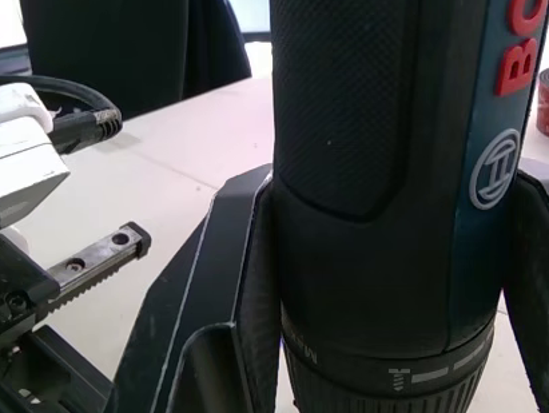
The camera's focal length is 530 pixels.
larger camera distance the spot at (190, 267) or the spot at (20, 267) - the spot at (20, 267)
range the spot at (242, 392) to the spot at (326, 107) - 4 centimetres
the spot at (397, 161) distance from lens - 6 centimetres
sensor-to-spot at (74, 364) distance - 17 centimetres
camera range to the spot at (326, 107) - 6 centimetres
